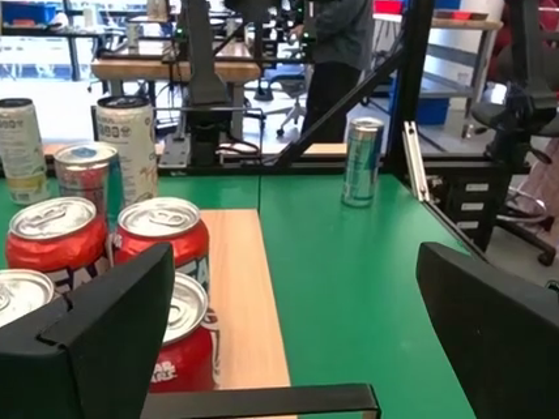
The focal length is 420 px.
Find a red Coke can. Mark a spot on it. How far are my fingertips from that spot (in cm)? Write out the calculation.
Where the fingertips would meet: pixel (296, 261), depth ≈ 11.0 cm
Red Coke can: pixel (162, 218), depth ≈ 28.9 cm
Forward = object depth - fingertip depth = 28.9 - 11.0 = 17.9 cm
Right of the fingertips ≈ -7.5 cm
Down from the fingertips ≈ 0.2 cm
Total distance = √(forward² + right² + down²) = √(17.9² + (-7.5)² + 0.2²) = 19.4 cm
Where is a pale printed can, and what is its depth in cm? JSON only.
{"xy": [13, 119], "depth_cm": 58.8}
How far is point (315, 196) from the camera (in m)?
0.740
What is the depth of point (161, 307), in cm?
9.5
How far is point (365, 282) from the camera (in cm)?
51.4
